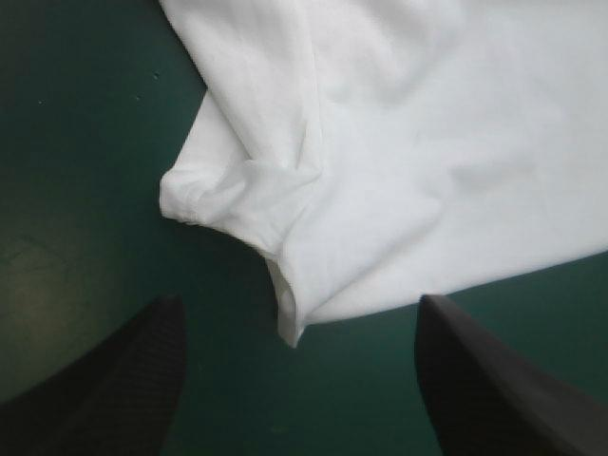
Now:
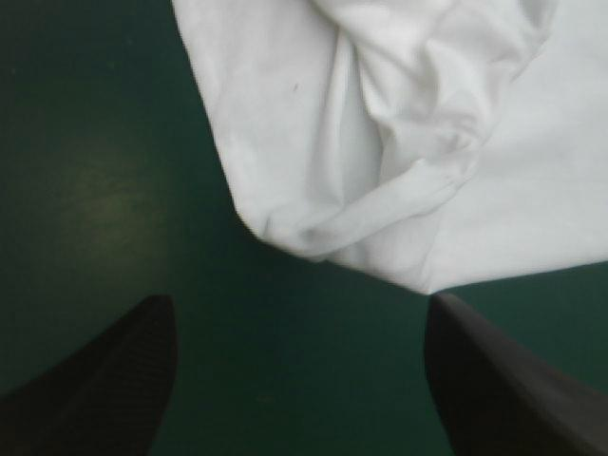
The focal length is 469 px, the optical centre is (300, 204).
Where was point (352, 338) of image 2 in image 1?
[364, 351]
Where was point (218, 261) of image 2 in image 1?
[233, 283]
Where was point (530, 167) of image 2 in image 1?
[502, 182]
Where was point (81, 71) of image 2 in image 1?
[105, 109]
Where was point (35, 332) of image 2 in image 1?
[42, 372]
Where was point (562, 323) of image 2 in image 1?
[546, 321]
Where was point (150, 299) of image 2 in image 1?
on the gripper
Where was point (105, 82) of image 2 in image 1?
[129, 118]
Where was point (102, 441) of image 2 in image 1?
on the gripper
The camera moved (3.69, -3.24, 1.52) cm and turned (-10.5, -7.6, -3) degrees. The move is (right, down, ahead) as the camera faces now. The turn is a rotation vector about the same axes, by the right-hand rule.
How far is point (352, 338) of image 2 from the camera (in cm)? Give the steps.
Match in image 1: (364, 351)
Lens distortion: small
Corrected for the turn = (364, 351) rotated by (10.5, 7.6, 3) degrees = (420, 268)
Parallax in y = 268 - 338 = -70 px
Pixels from centre = 268 - 204 = 64 px
Depth = (focal length × move down - pixels from centre × move ahead) / parallax = (469 × (-3.24) - 64 × 1.52) / (-70) = (-1519.56 - 97.28) / (-70) = -1616.84 / (-70) = 23.1 cm
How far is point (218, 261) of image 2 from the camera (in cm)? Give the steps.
Match in image 1: (233, 283)
Lens distortion: small
Corrected for the turn = (233, 283) rotated by (10.5, 7.6, 3) degrees = (295, 194)
Parallax in x = 295 - 218 = 77 px
Pixels from centre = 295 - 300 = -5 px
Depth = (focal length × move right - pixels from centre × move ahead) / parallax = (469 × 3.69 - (-5) × 1.52) / 77 = (1730.61 - (-7.6)) / 77 = 1738.21 / 77 = 22.6 cm
